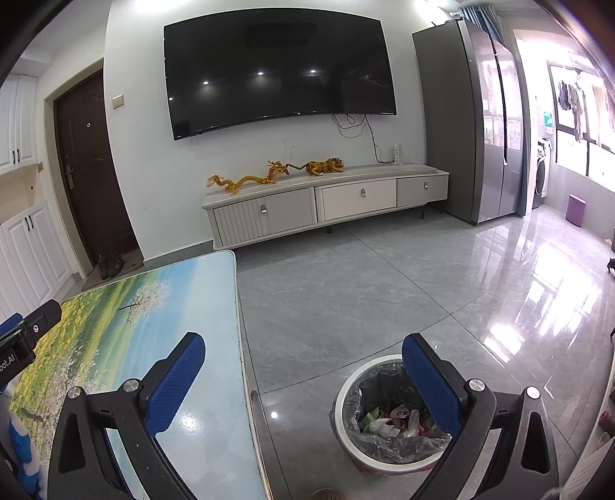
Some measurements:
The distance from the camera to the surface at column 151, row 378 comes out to 7 cm.
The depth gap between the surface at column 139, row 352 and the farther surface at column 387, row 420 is 11 cm.
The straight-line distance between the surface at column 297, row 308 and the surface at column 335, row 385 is 41 cm.
